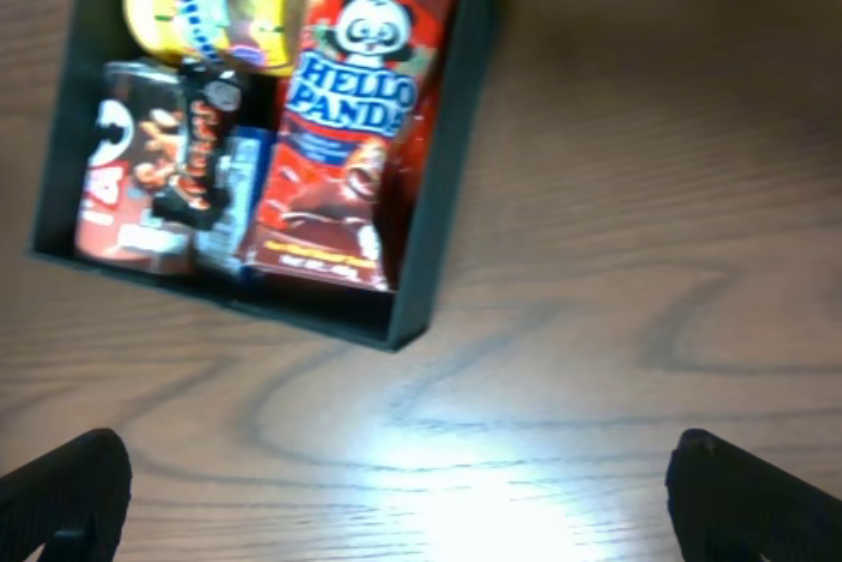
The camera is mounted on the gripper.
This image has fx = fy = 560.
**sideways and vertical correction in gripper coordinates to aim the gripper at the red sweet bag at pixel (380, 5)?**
0.8 cm to the left, 7.6 cm up

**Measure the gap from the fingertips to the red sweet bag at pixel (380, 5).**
19.0 cm

